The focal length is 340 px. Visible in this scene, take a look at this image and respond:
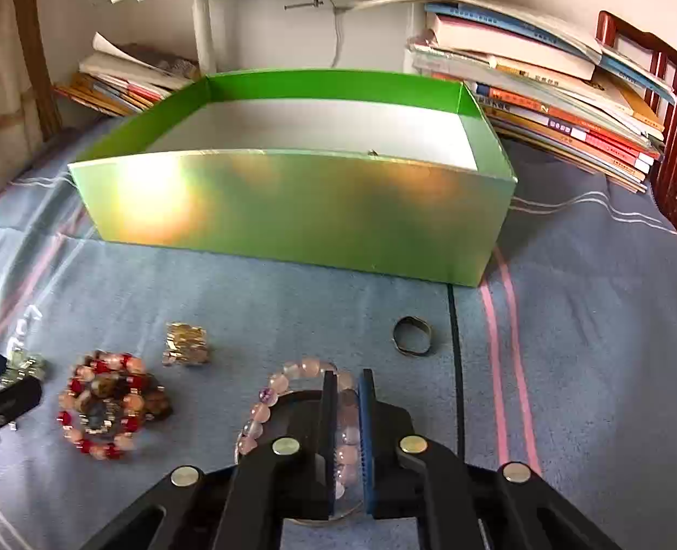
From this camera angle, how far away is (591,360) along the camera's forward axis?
142 mm

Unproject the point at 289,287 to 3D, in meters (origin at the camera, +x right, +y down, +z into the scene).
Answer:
(-0.027, 0.007, 0.183)

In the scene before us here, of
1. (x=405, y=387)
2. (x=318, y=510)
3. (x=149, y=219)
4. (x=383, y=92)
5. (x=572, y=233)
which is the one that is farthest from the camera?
(x=383, y=92)

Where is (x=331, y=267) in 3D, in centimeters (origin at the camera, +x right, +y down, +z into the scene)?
(-0.4, -0.5, 19.2)

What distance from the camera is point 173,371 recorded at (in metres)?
0.146

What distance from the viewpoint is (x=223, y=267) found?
194mm

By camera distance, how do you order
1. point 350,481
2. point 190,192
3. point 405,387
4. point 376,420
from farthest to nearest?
1. point 190,192
2. point 405,387
3. point 350,481
4. point 376,420

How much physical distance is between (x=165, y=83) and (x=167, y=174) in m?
0.399

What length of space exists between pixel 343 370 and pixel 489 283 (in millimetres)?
97

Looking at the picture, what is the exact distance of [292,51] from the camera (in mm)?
490

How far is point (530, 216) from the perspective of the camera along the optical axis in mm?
222

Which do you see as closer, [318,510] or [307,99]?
[318,510]

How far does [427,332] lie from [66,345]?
213 mm

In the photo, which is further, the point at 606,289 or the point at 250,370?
the point at 606,289

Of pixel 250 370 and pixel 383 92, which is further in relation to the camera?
pixel 383 92

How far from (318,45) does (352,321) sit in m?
0.524

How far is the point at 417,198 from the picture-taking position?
5.74 inches

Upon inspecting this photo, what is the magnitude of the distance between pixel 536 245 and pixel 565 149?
0.200 meters

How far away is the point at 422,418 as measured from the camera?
0.130m

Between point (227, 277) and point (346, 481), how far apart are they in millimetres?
129

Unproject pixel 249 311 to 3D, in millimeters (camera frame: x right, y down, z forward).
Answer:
(-47, 19, 172)

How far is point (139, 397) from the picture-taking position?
4.75 inches

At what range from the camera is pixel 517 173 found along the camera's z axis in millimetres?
265
